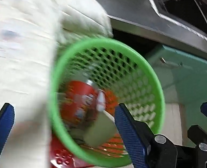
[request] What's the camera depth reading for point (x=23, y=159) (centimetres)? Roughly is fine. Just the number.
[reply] 15
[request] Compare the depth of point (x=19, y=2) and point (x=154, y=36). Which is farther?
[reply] point (x=154, y=36)
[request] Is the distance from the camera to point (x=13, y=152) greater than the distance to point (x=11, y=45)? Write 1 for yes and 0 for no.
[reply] 0
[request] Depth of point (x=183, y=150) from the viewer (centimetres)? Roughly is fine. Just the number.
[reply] 9
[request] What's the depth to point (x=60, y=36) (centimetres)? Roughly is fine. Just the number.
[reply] 31
